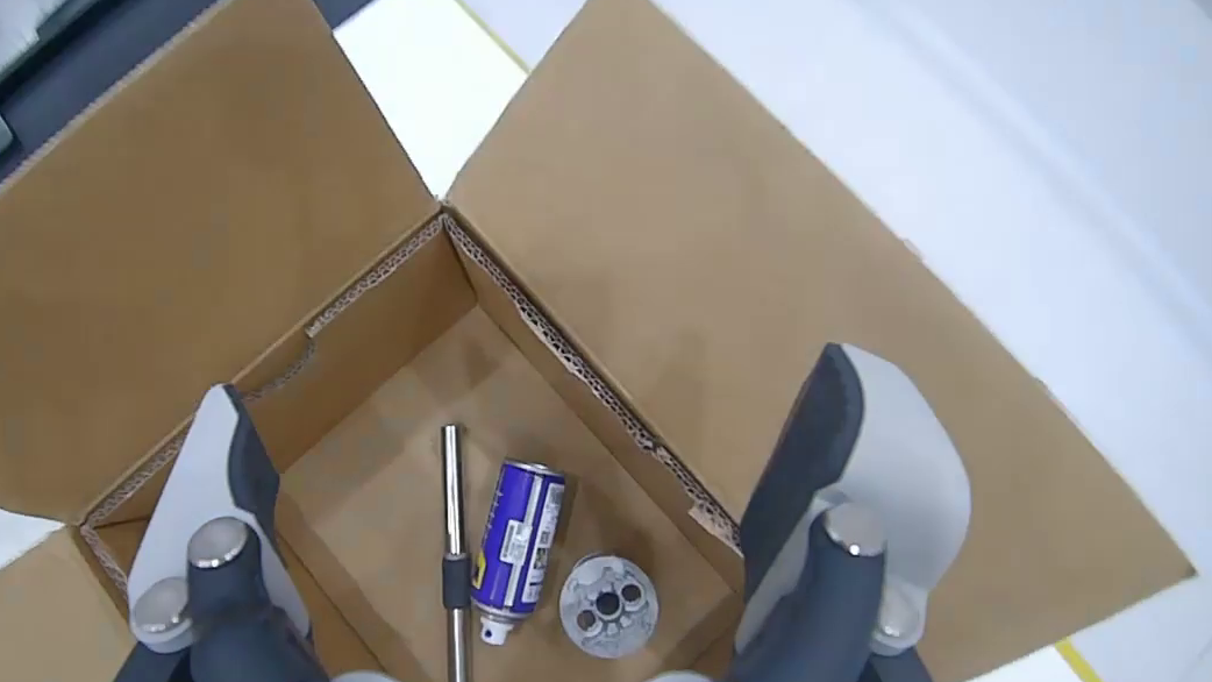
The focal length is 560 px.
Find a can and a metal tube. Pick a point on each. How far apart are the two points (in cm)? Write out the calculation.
Can: at (525, 514), depth ≈ 34.2 cm
Metal tube: at (457, 604), depth ≈ 36.5 cm
Gap across the image ≈ 8.0 cm
Depth gap = 36.5 - 34.2 = 2.3 cm
Distance = sqrt(gap across the image^2 + depth gap^2) = sqrt(8.0^2 + 2.3^2) = 8.3 cm
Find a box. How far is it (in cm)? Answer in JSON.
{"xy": [624, 292], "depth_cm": 23.8}
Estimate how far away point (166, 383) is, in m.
0.239
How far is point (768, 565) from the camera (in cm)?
8.3
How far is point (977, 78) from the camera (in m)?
1.162
